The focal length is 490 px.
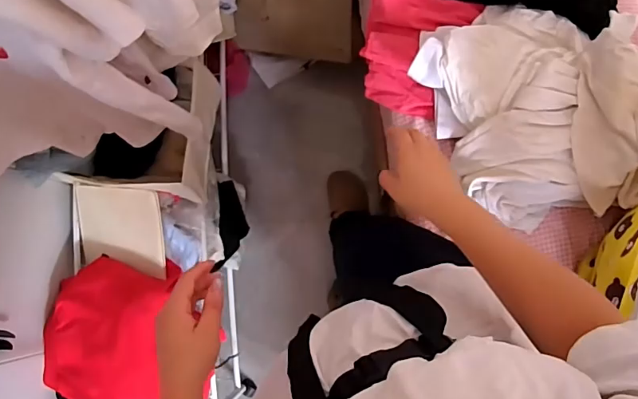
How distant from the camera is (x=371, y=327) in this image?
0.414 meters

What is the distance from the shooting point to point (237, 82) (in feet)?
4.392

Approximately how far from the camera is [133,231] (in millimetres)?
951

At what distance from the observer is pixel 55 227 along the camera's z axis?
102.2cm

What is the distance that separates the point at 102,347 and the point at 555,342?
83.0cm

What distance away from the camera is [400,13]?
0.796 meters

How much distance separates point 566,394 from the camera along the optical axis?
0.672 feet

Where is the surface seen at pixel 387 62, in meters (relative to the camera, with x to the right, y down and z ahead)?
(0.116, -0.234, 0.809)

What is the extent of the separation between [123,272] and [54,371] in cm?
26.6

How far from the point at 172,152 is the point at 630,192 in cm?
83.9

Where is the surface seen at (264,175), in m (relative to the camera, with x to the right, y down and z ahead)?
(-0.151, -0.068, 1.356)

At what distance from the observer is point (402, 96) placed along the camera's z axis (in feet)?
2.622

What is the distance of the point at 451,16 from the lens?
0.762 meters

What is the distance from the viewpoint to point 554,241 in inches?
28.69

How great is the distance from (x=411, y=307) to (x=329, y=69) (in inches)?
42.33

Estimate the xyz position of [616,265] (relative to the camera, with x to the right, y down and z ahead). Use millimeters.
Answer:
(394, 80, 557)
